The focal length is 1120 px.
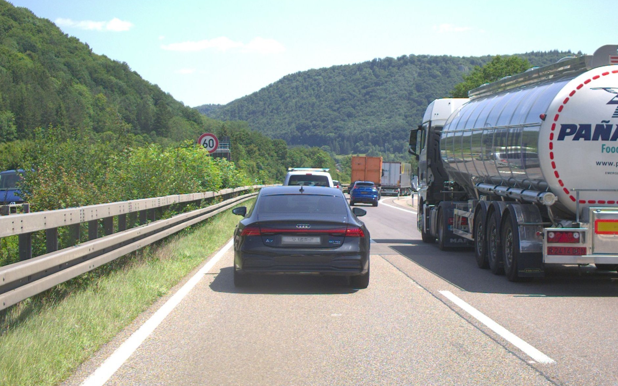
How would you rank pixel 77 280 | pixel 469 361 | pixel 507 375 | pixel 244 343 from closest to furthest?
1. pixel 507 375
2. pixel 469 361
3. pixel 244 343
4. pixel 77 280

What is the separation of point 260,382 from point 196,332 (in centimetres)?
273

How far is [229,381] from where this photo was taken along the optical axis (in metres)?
8.41

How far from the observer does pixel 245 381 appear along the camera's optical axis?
8.36 m

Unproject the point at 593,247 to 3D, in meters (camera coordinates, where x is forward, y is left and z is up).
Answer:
(14.57, -3.69, -0.70)

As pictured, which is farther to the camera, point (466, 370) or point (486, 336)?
point (486, 336)

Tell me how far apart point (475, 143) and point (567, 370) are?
13483 millimetres

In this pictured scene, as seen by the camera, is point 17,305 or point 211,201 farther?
point 211,201

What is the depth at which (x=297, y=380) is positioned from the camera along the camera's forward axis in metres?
8.44

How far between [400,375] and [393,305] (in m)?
4.83

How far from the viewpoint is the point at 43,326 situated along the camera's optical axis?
9998 mm

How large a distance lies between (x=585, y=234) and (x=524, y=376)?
5.88 m

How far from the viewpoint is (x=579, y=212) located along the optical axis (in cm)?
1604

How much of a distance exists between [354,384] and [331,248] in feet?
20.4

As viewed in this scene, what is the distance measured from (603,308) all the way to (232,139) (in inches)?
1064

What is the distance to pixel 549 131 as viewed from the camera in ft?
50.2

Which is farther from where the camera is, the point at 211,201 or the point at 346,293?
the point at 211,201

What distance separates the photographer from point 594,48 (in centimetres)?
1474

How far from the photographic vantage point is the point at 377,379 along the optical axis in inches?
336

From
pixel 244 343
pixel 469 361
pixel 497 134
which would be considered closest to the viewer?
pixel 469 361

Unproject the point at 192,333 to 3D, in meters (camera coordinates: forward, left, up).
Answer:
(11.00, 1.14, -1.36)

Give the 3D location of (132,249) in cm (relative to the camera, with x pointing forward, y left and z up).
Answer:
(1515, 238, -76)

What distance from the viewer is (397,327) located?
11464mm
